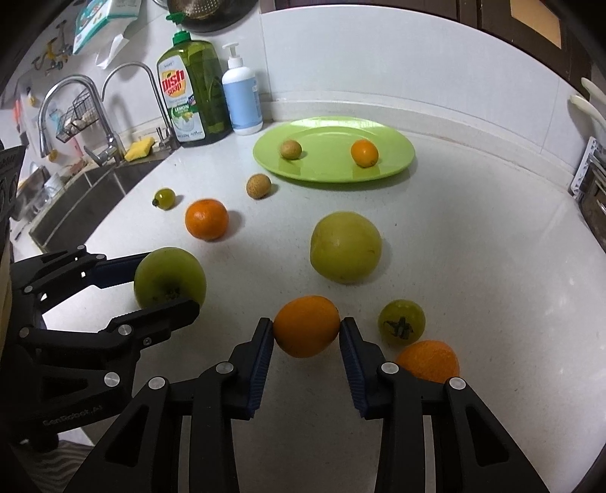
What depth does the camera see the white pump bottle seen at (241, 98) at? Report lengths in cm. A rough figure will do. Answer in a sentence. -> The depth of the white pump bottle seen at (241, 98) is 32 cm.
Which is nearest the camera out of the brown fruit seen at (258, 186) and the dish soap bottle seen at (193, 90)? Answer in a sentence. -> In the depth comparison of the brown fruit seen at (258, 186) and the dish soap bottle seen at (193, 90), the closer one is the brown fruit.
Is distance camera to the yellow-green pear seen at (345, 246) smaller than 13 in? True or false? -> True
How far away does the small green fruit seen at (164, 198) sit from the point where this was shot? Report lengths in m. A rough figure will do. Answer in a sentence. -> Looking through the camera, the small green fruit seen at (164, 198) is about 0.24 m away.
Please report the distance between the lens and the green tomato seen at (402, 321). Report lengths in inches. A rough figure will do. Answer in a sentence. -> The z-distance from the camera to the green tomato seen at (402, 321) is 5 in.
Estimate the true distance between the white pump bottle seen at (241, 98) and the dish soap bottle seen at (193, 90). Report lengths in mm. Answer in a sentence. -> The estimated distance from the dish soap bottle seen at (193, 90) to the white pump bottle seen at (241, 98) is 89 mm.
